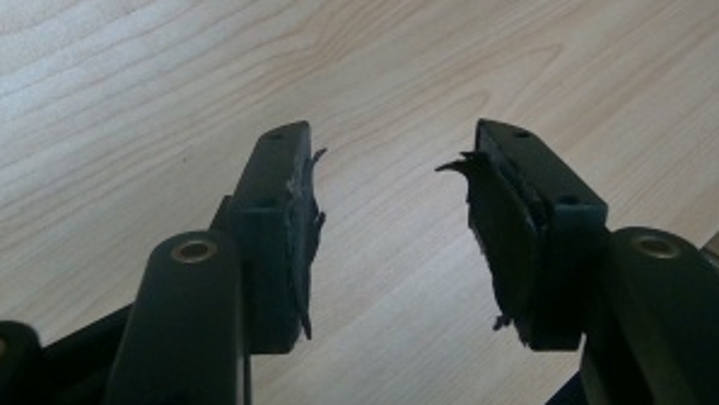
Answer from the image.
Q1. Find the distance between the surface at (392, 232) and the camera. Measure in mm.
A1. 218 millimeters.

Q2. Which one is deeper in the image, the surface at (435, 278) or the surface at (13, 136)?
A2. The surface at (435, 278).

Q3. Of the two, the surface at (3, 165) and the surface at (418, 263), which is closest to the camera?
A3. The surface at (3, 165).

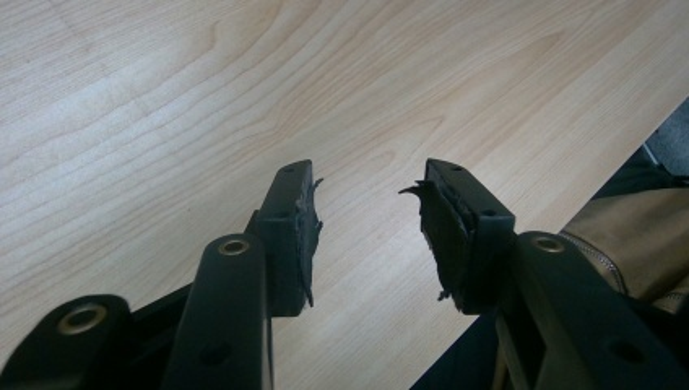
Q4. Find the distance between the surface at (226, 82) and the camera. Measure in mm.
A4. 215 millimeters.

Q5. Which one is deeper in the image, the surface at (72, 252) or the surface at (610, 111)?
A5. The surface at (610, 111).

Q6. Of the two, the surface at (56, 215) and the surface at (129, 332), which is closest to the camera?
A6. The surface at (129, 332).

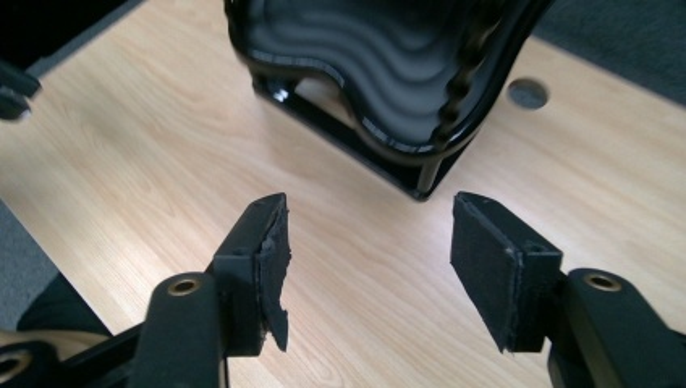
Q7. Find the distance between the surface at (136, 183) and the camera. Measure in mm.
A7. 424 millimeters.

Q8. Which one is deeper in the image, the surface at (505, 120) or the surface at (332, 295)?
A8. The surface at (505, 120).

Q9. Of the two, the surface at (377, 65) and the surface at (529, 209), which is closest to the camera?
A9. The surface at (377, 65).

